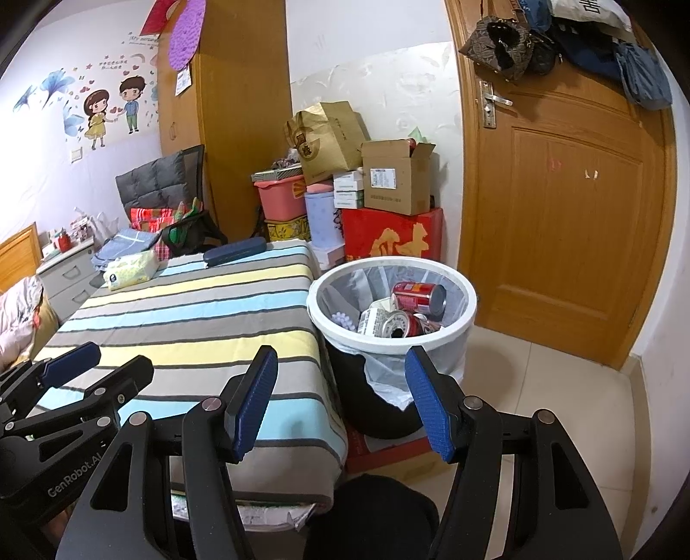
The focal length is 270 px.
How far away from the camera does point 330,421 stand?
0.225 metres

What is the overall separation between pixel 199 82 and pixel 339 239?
100.9cm

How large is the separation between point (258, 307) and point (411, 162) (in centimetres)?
69.6

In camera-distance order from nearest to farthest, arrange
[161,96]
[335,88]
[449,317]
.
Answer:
1. [449,317]
2. [335,88]
3. [161,96]

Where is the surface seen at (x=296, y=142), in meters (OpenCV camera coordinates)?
(-0.171, -0.584, 0.962)

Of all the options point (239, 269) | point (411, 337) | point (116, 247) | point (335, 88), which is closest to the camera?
point (411, 337)

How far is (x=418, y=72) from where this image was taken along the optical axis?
0.744m

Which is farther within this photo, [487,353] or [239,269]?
[487,353]

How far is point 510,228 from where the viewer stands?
30.94 inches

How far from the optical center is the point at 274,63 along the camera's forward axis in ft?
3.345

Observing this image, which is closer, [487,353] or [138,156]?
[487,353]

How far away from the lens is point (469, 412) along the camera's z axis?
0.069m

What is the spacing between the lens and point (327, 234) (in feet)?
3.857

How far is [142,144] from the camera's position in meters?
1.229

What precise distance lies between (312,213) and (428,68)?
815 mm

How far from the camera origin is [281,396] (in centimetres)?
22.6

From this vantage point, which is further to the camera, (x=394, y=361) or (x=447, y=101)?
(x=447, y=101)

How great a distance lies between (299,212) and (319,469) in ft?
3.868

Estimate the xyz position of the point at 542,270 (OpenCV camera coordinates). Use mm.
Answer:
(744, -58, 758)

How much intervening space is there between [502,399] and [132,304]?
3.416 ft

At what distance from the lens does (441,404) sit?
75 millimetres

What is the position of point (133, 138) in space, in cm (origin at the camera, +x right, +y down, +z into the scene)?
(-136.7, -98.6, 116.2)

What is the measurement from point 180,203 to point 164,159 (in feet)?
0.664
